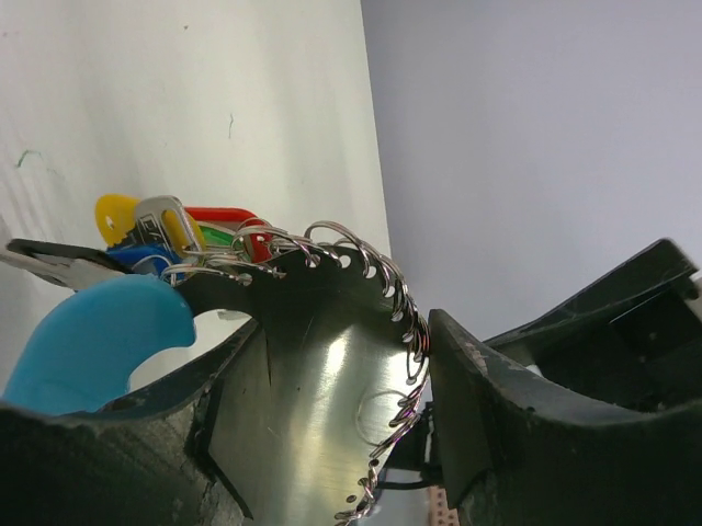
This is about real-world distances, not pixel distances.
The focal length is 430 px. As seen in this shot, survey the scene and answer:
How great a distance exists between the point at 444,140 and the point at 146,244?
562 mm

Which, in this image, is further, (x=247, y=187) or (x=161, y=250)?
(x=247, y=187)

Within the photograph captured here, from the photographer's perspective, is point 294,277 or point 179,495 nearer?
point 179,495

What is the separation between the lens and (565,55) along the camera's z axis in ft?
1.81

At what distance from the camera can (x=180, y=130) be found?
0.732 feet

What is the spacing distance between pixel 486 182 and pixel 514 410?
2.033 feet

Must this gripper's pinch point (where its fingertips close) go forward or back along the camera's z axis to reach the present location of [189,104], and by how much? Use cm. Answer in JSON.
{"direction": "forward", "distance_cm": 8.1}

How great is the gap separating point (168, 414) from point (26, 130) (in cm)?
14.1

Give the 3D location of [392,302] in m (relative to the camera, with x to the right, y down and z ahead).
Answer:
(0.011, 0.013, 0.138)

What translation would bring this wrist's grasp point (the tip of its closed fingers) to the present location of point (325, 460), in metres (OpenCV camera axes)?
(-0.009, 0.052, 0.003)

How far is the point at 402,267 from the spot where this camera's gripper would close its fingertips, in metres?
0.60

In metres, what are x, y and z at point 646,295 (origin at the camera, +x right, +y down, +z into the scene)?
(0.147, 0.017, 0.216)

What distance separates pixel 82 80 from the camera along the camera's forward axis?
17.0 cm

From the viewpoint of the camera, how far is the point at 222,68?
26.0cm

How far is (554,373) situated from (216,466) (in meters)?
0.22

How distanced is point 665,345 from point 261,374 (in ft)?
0.68

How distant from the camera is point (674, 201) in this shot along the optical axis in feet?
1.88

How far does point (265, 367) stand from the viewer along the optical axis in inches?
4.79

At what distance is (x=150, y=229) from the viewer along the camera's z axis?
13.9 cm

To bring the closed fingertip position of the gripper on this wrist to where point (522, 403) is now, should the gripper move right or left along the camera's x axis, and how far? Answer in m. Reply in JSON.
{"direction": "right", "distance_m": 0.029}

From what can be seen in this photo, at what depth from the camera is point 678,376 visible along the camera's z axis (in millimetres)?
208

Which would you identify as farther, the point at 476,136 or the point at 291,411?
the point at 476,136

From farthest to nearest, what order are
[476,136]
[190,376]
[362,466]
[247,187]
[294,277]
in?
[476,136], [247,187], [362,466], [294,277], [190,376]

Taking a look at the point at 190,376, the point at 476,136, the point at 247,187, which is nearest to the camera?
the point at 190,376

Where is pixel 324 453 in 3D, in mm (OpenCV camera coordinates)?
(-12, 68, 151)

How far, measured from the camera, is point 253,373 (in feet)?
0.35

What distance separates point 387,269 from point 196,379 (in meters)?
0.07
